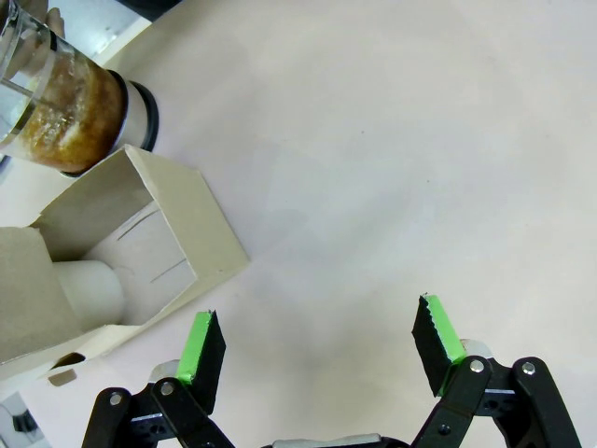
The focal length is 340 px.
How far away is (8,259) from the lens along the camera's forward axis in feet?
0.444

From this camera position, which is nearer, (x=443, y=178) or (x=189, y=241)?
(x=189, y=241)

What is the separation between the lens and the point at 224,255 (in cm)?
20.3

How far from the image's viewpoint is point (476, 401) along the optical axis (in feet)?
0.241

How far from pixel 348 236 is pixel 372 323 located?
0.212ft

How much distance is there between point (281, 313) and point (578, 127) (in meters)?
0.298

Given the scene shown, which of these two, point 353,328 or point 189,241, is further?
point 353,328

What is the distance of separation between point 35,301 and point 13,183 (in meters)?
0.255

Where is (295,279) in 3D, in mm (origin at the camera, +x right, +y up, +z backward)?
(-2, -36, -240)

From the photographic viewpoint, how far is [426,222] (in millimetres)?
229

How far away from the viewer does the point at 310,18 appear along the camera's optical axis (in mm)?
249

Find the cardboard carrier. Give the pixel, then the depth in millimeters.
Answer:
[178, 219], 168 millimeters

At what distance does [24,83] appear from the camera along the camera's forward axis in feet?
0.437

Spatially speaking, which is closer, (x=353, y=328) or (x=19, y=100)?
(x=19, y=100)

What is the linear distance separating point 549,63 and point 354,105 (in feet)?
0.636

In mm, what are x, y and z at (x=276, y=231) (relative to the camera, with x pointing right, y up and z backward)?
(-16, -1, -244)

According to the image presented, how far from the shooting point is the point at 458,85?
0.229 m

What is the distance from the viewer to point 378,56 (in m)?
0.239
